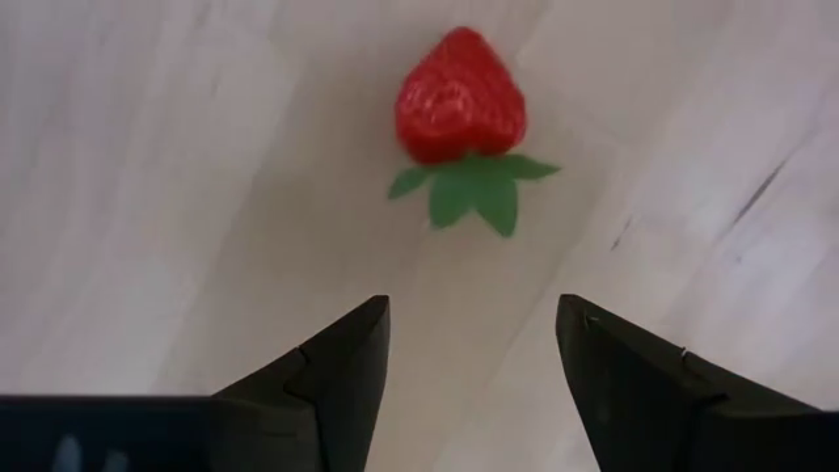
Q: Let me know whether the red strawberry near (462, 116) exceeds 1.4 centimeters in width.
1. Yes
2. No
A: 1.
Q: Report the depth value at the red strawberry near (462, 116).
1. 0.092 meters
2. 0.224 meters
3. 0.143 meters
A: 1.
